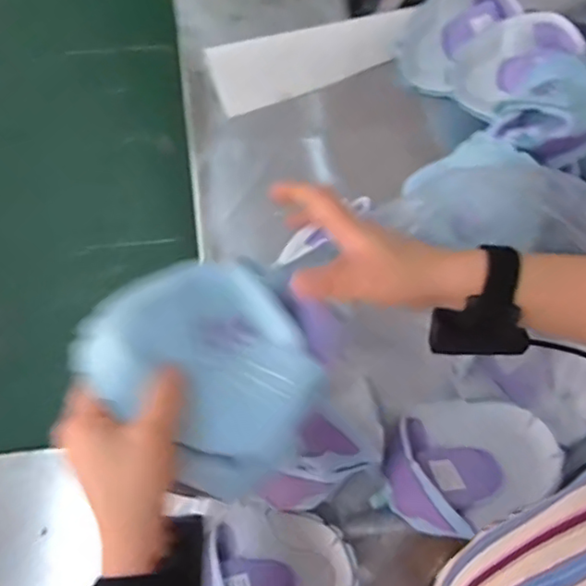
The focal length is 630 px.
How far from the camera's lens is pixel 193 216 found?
0.781 m

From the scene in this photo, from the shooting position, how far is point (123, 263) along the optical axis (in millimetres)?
774

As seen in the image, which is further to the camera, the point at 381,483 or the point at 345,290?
the point at 381,483

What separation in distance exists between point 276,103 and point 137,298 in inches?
19.13

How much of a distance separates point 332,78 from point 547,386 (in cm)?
48.2

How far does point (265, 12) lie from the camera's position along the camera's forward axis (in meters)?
0.911

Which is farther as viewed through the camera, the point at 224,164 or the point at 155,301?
the point at 224,164

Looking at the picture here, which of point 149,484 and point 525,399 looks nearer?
point 149,484

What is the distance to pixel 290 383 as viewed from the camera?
41.3 centimetres

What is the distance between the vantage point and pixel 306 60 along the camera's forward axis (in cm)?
84.7

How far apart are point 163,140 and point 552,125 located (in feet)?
1.590

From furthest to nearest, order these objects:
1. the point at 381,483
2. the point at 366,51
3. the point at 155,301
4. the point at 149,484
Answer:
the point at 366,51
the point at 381,483
the point at 155,301
the point at 149,484

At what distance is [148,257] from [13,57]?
36.8 cm

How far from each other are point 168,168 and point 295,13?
1.001 ft

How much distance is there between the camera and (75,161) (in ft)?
2.770

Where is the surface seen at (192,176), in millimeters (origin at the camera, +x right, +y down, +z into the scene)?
(-128, -150, 802)

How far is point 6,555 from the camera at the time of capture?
0.752 m

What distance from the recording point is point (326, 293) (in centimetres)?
42.6

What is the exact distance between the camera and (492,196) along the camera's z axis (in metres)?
0.616

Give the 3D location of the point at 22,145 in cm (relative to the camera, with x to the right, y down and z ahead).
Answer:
(-36.4, -19.8, 84.3)

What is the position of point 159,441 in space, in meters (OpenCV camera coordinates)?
(-0.080, 0.089, 0.374)

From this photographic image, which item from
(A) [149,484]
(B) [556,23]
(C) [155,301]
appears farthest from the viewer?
(B) [556,23]

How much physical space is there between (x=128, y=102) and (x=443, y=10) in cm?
44.5
